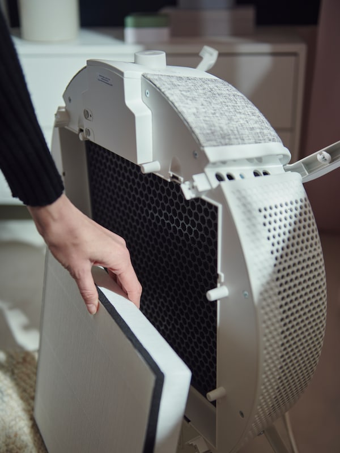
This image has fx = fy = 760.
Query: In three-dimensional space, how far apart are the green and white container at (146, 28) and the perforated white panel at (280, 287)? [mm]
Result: 971
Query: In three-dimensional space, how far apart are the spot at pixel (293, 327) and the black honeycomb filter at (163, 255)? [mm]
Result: 197
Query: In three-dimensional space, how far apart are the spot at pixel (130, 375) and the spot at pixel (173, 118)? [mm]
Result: 272
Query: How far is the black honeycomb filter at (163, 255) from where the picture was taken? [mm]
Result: 928
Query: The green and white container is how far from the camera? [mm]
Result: 1619
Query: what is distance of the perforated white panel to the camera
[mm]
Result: 793
